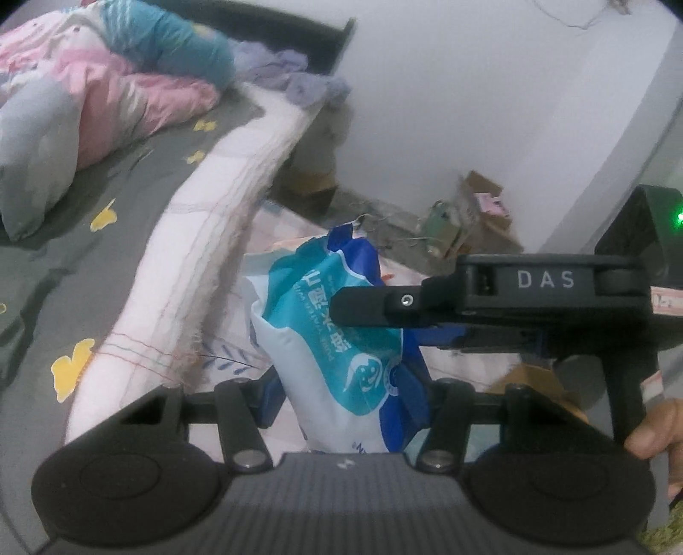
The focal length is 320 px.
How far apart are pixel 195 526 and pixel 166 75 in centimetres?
94.4

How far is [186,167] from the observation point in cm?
48.4

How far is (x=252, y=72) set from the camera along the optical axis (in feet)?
3.746

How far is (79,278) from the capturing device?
25.7 centimetres

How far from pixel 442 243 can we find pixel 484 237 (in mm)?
250

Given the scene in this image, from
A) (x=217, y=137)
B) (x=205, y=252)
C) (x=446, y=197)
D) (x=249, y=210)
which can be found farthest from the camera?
(x=446, y=197)

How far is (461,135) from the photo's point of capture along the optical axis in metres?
1.630

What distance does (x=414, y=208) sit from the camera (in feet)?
6.486

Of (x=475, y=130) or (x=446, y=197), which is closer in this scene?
(x=475, y=130)

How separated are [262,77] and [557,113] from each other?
5.388 feet

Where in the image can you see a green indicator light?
[681,218]

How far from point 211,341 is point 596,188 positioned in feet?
5.685

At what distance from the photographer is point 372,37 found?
51.02 inches

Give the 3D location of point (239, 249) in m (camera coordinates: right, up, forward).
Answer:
(-0.158, 0.058, 0.448)

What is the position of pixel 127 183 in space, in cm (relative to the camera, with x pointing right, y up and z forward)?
(-34.9, 16.8, 39.8)

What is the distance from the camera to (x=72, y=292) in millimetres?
242

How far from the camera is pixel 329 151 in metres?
1.755

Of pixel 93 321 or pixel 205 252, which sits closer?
pixel 93 321
